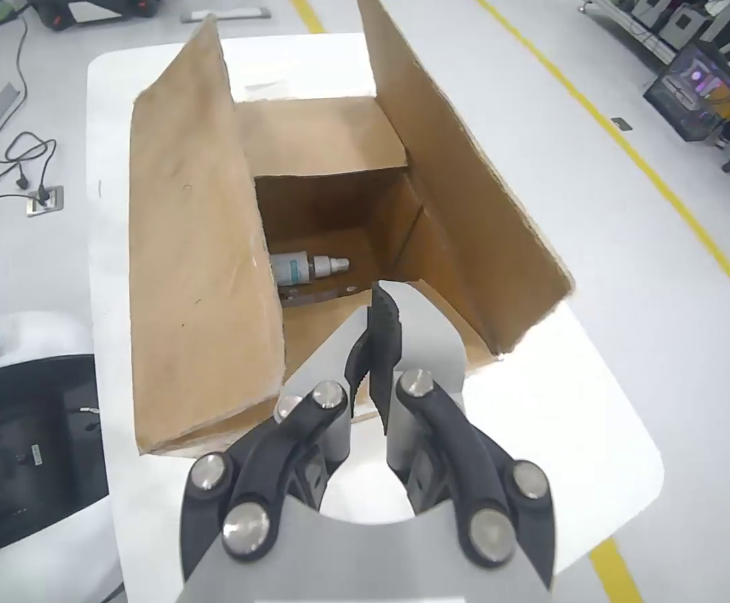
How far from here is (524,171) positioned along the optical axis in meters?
1.540

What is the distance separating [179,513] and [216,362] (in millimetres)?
238

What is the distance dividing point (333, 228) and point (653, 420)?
4.359 ft

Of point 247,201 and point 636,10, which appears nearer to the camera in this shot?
point 247,201

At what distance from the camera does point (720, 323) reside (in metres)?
1.300

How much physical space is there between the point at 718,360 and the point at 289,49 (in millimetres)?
1874

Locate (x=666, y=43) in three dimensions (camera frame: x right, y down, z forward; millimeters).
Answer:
(2304, -1983, 2237)

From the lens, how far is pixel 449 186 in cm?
23.5

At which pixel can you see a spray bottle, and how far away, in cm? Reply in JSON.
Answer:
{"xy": [308, 266], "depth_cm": 39.3}

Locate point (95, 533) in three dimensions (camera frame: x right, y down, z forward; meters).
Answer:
(-0.436, 0.372, 0.488)

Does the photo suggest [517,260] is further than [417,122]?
No

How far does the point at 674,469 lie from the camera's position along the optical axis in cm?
98.6

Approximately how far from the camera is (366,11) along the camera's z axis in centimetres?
26.2

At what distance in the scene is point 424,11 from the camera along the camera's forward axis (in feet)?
7.061

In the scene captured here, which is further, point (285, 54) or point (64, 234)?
point (64, 234)

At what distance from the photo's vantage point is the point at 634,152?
1.767 m

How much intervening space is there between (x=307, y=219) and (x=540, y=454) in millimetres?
396

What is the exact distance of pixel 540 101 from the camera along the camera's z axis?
72.77 inches
